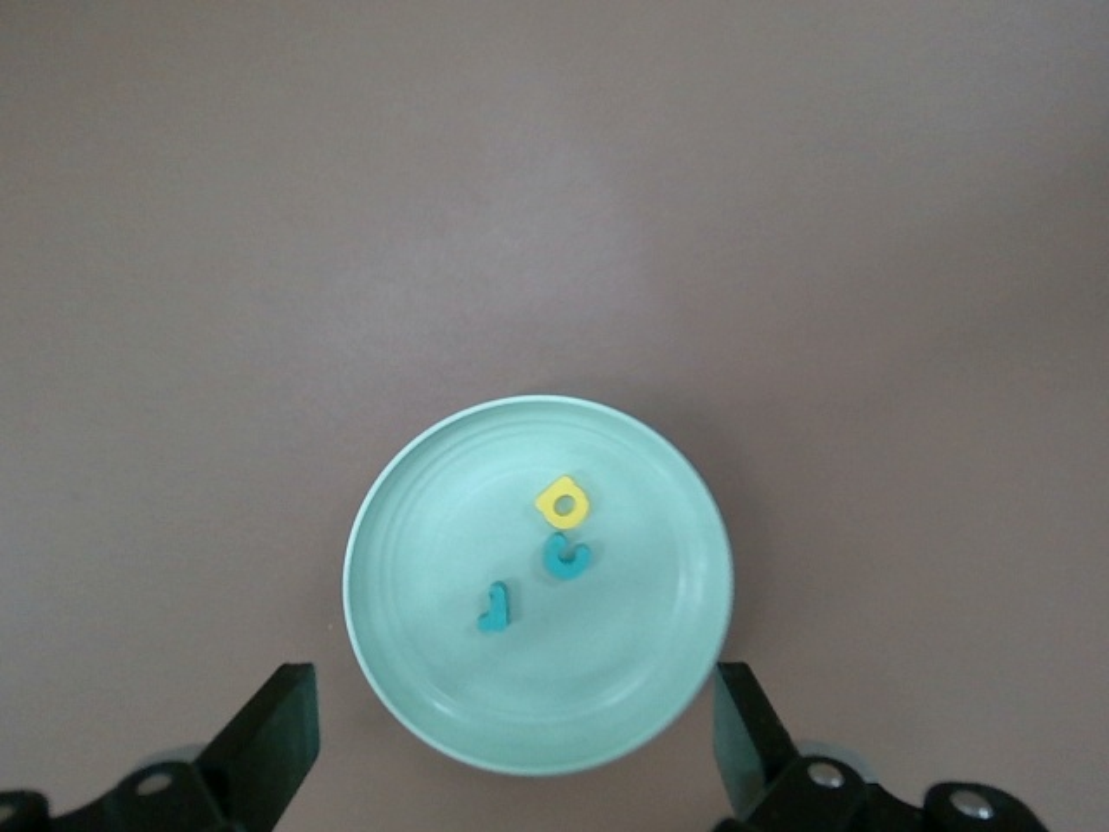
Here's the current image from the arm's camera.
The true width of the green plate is 0.197 metres.
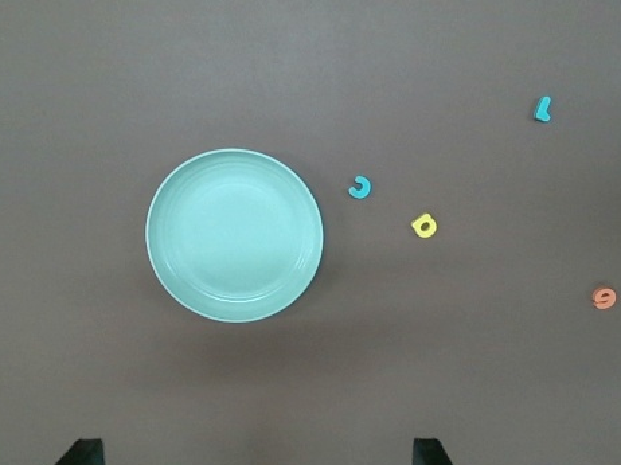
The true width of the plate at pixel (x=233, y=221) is 0.197 metres.
